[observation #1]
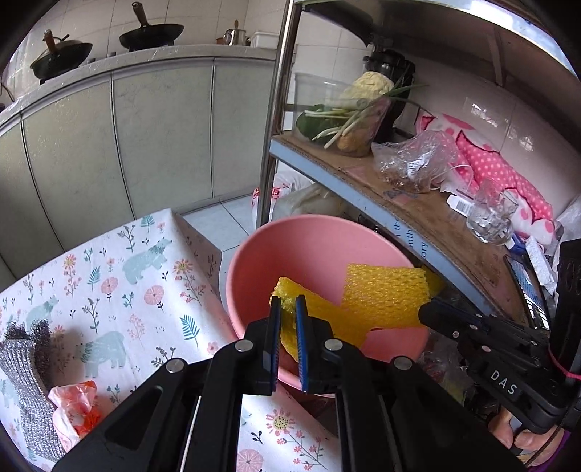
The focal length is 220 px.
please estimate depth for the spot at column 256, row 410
127 mm.

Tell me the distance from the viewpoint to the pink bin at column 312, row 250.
312 mm.

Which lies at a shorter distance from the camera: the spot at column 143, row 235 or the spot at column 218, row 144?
The spot at column 143, row 235.

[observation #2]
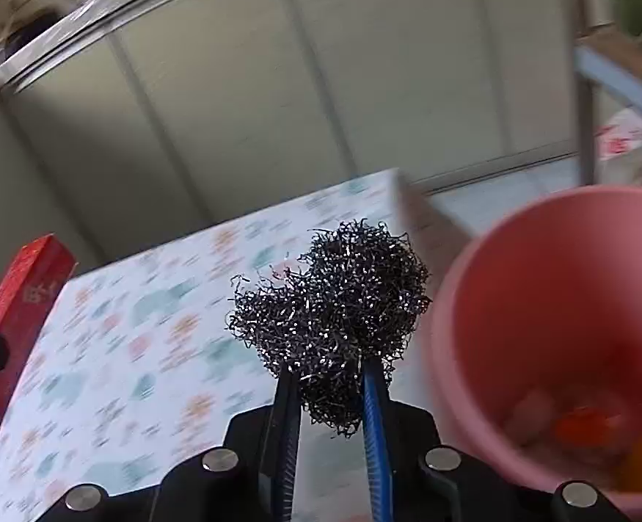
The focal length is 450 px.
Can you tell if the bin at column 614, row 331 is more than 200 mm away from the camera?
Yes.

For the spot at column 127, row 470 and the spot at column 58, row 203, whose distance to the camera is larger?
The spot at column 58, row 203.

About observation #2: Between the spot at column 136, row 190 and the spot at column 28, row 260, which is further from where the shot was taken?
The spot at column 136, row 190.

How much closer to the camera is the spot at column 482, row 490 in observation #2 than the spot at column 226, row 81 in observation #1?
611 mm.

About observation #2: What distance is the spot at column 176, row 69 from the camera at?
910 mm.

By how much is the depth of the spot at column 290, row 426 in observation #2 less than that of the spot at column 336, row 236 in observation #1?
209 mm.

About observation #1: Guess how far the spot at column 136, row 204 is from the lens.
778 mm.

